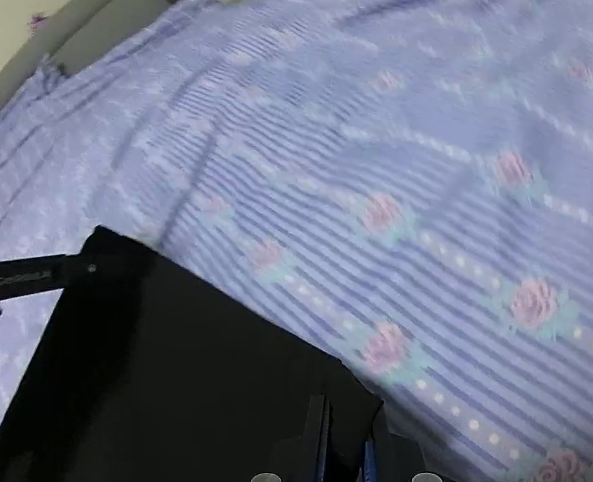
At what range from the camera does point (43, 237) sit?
488mm

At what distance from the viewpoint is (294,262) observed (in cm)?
21.1

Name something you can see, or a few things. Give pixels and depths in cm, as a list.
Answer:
- grey chair (94,21): 128.0 cm
- pants (159,370): 17.6 cm

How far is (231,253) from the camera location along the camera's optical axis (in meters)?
0.243

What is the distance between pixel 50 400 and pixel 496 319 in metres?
0.248

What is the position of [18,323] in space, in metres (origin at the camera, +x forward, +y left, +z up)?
(0.392, 0.342, -0.084)

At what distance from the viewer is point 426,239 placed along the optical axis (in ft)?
0.582

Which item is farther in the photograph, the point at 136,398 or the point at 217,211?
the point at 217,211

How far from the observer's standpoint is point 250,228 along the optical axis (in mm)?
247

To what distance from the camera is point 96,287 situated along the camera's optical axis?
0.208 metres

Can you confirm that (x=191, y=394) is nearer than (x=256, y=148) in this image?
Yes

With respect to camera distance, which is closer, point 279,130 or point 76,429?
point 76,429

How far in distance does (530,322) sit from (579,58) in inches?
7.80

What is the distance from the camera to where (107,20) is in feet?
4.239

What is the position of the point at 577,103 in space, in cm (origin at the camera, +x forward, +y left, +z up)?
(17.9, -15.7, 8.6)

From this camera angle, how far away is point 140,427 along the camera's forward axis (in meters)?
0.162

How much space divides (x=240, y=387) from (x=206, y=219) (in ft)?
0.500

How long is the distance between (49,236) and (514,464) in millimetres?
558
